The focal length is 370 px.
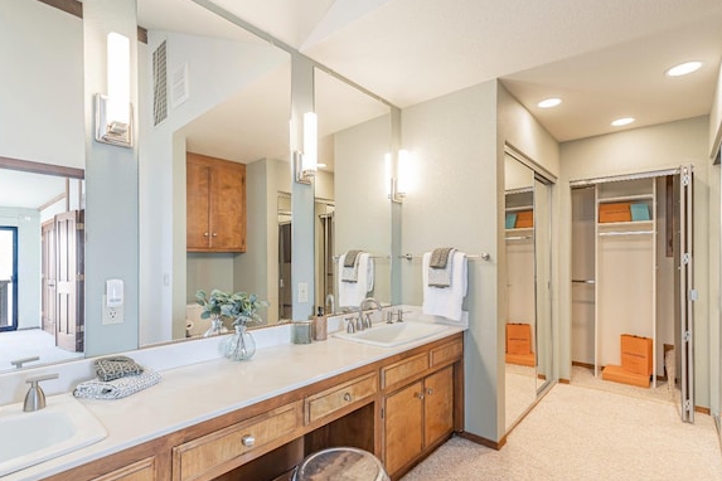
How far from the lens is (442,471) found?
223 centimetres

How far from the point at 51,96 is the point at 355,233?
5.98 ft

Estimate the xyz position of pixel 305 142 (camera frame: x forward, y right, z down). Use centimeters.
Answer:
(232, -34, -60)

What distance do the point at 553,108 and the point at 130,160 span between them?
3020 mm

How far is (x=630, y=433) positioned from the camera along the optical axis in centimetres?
268

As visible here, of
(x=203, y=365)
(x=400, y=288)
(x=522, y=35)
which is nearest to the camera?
(x=203, y=365)

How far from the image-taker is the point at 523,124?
3.01 meters

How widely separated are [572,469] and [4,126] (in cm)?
323

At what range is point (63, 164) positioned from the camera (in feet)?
4.73

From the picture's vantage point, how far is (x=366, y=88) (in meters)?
2.75

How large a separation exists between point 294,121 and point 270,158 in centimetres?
28

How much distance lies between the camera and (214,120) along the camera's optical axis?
199 centimetres

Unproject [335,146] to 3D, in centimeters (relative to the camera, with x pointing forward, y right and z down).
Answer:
(267, -18, -66)

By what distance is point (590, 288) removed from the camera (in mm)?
4075

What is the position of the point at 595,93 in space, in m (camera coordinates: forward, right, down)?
(2.75, 1.73, -1.08)

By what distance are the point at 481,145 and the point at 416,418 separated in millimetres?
1846

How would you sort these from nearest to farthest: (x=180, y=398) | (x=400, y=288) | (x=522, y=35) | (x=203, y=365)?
(x=180, y=398), (x=203, y=365), (x=522, y=35), (x=400, y=288)

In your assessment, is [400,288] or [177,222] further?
[400,288]

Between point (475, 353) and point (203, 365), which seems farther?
point (475, 353)

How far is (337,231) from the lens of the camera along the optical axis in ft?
8.65

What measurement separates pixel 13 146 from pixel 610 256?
471 cm

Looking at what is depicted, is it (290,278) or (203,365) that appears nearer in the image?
(203,365)

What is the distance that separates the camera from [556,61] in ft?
7.56
